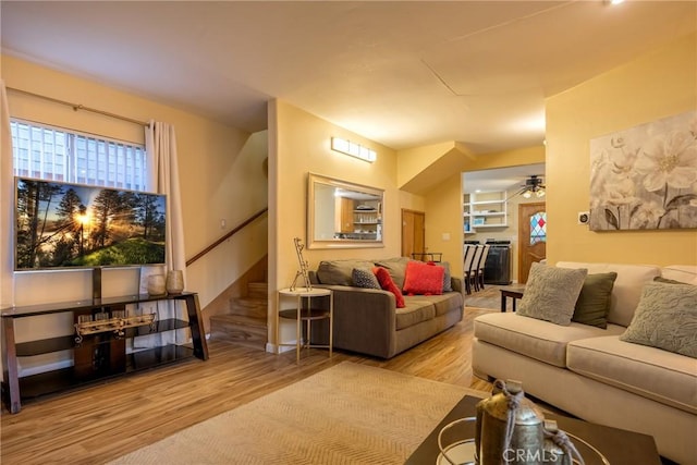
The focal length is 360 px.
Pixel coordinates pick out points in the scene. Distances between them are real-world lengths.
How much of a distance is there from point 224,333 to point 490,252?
24.3 ft

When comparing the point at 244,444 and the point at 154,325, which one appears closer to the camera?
the point at 244,444

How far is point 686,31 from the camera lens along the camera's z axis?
8.39 ft

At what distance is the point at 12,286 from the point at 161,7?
2299mm

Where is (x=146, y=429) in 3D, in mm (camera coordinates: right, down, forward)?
(-1199, 1170, 2129)

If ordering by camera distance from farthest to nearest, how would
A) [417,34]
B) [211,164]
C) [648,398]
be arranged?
[211,164] > [417,34] > [648,398]

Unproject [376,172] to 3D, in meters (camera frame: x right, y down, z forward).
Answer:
(0.42, -0.91, 5.46)

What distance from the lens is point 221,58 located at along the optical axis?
285 centimetres

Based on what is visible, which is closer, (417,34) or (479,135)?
(417,34)

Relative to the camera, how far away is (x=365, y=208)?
5266mm

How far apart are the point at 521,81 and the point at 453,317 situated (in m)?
2.87

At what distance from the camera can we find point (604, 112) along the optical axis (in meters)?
3.20

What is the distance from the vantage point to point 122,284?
344cm

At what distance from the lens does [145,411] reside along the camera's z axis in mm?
2369

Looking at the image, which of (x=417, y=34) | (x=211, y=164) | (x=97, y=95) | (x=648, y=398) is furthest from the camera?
(x=211, y=164)

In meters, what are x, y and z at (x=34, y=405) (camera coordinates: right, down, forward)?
(-2.14, 1.18, 2.44)

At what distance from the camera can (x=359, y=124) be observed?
181 inches

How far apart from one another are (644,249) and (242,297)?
4.22 meters

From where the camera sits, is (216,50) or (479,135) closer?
(216,50)

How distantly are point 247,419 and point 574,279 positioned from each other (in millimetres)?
2509

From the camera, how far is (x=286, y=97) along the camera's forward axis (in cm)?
370

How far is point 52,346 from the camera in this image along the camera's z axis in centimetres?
262

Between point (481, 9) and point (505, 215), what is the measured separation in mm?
8358
